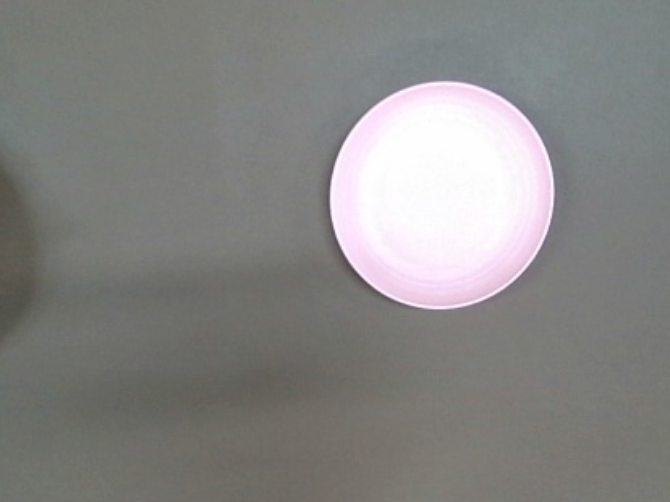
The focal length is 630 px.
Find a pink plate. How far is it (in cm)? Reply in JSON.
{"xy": [442, 175], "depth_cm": 56.2}
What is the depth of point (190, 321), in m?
0.603
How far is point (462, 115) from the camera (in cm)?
54.9
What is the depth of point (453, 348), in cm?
60.9
